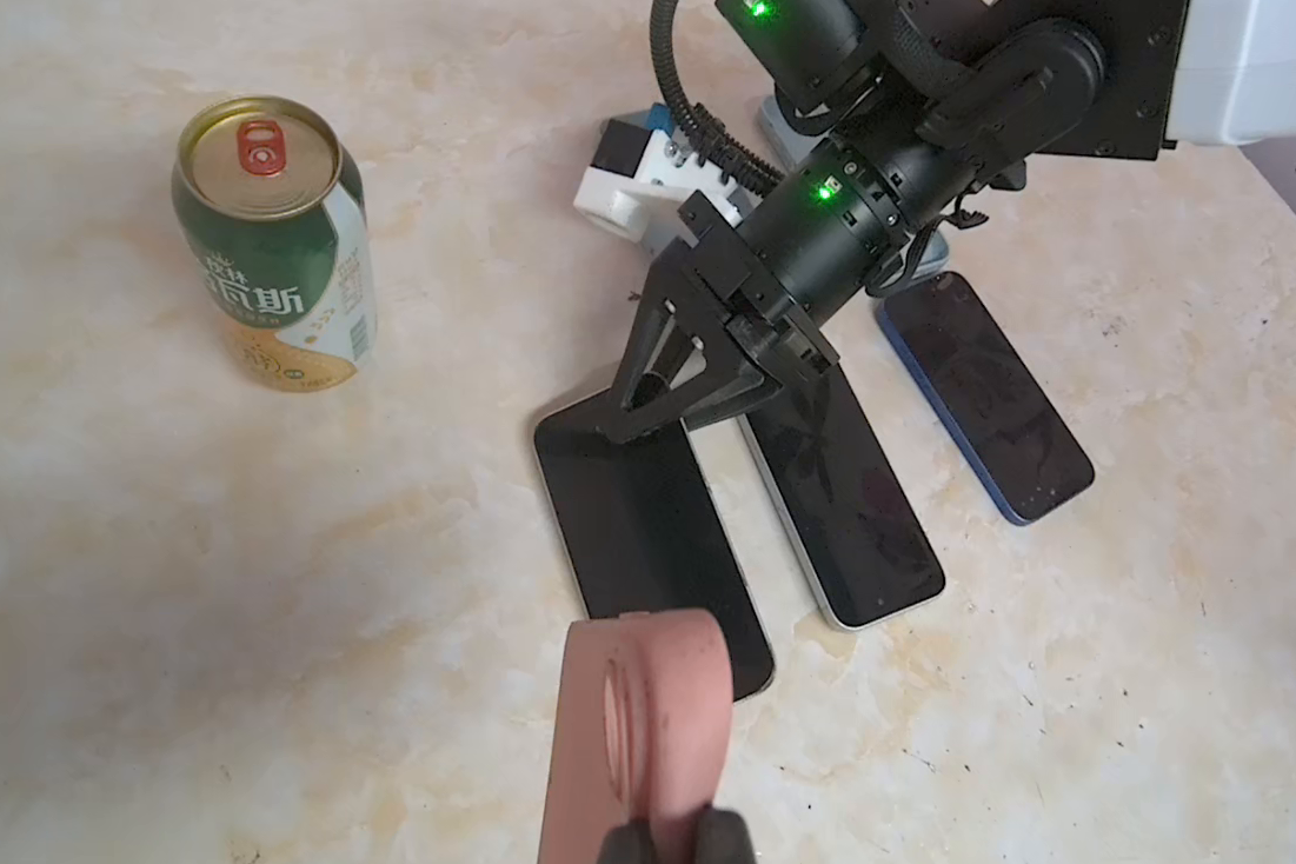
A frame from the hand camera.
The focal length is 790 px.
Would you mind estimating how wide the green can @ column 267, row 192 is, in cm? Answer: 6.1
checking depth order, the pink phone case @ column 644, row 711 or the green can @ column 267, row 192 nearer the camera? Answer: pink phone case
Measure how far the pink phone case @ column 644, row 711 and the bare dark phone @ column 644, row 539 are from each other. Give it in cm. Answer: 27.8
